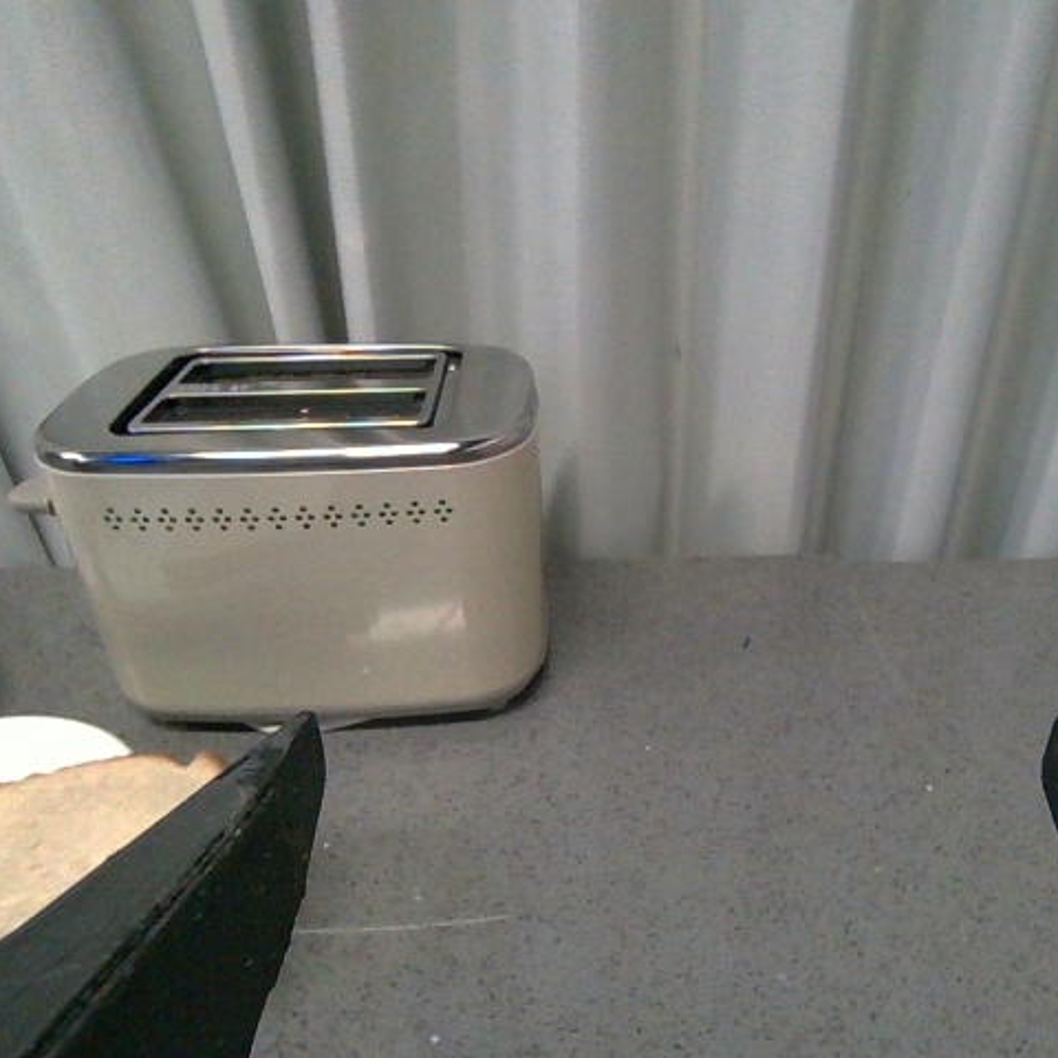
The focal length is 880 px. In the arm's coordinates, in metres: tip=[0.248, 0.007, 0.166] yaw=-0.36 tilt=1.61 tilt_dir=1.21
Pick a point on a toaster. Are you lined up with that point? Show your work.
Toaster: pixel (296, 541)
Where the gripper would land if lowered straight down: below the picture
Error right in the picture: about -0.160 m
Error up in the picture: about 0.305 m
Picture right, in the arm's axes = (cos(yaw), sin(yaw)) = (cos(-0.36), sin(-0.36)) = (0.936, -0.352)
Picture up, in the arm's axes = (-sin(yaw), cos(yaw)) = (0.352, 0.936)
Move = error right * picture right + error up * picture up = -0.160 * (0.936, -0.352) + 0.305 * (0.352, 0.936) = (-0.042, 0.342) m
Target = tip + move = (0.248, 0.007) + (-0.042, 0.342) = (0.206, 0.349) m
Distance to move = sqrt((-0.042)^2 + 0.342^2) = 0.345 m
Lined up (within 0.02 m)? 0.345 >= 0.02, so no
